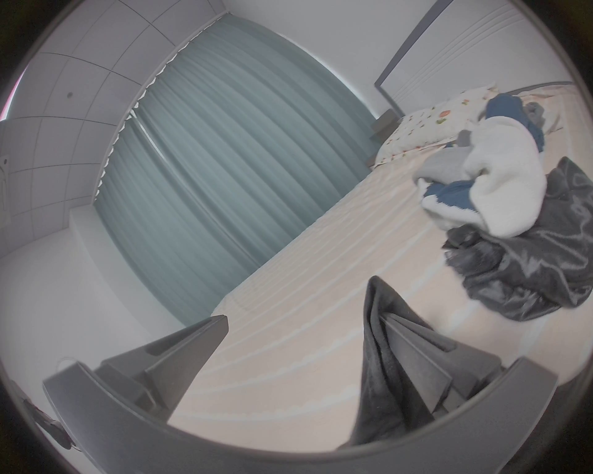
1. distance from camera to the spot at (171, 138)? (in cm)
117.7 centimetres
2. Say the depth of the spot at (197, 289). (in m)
1.630 metres
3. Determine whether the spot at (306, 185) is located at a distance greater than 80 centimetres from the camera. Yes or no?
Yes
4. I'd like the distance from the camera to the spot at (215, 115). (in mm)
1143 millimetres
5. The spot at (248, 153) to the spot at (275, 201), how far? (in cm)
47.6 centimetres
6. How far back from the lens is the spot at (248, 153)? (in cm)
124.1 centimetres
